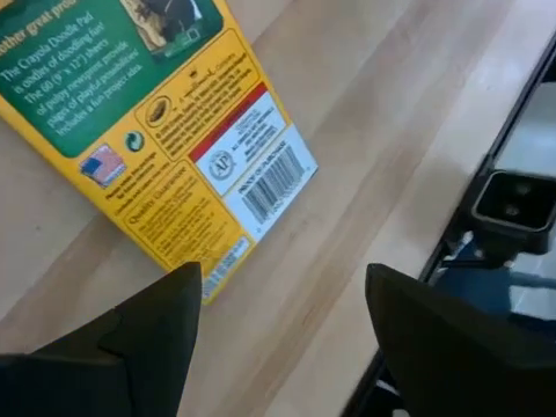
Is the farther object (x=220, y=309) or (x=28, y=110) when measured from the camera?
(x=220, y=309)

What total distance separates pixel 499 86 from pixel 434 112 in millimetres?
93

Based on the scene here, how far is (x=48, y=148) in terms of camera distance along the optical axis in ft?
0.280

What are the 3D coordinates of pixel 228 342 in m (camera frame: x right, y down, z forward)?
(-0.020, 0.055, 0.153)

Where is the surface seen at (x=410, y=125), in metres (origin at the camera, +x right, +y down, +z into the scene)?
(0.073, -0.046, 0.214)

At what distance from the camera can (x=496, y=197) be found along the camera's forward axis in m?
0.261

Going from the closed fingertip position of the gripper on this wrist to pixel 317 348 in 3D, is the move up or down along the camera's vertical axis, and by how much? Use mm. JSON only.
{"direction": "down", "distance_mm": 52}

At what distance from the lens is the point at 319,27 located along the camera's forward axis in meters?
0.155

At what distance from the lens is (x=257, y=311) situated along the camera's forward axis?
160mm

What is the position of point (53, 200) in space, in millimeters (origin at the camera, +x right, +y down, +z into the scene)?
(-62, -2, 99)

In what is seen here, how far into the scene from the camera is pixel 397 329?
89 mm

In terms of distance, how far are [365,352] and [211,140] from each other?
6.73 inches

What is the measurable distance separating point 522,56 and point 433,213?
6.22 inches

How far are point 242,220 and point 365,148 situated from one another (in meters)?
0.089

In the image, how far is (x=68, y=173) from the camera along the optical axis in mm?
89

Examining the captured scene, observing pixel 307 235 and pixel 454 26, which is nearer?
pixel 307 235

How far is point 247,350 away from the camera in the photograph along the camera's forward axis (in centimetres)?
16.1

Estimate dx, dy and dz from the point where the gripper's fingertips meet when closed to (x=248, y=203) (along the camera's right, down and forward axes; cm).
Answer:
(-1.2, -2.2, 2.0)

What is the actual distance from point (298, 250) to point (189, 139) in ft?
0.262

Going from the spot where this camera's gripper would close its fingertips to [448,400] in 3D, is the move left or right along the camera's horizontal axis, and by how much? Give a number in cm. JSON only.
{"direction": "right", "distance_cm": 3.0}

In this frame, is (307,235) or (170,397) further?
(307,235)

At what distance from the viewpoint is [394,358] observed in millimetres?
92

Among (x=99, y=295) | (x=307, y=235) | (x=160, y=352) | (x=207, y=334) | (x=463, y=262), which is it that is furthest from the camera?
(x=463, y=262)

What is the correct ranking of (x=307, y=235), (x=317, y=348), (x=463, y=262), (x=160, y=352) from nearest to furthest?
(x=160, y=352), (x=307, y=235), (x=317, y=348), (x=463, y=262)

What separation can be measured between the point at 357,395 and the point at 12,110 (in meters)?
0.230

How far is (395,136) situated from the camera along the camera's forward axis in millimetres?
206

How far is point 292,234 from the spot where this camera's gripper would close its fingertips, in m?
0.057
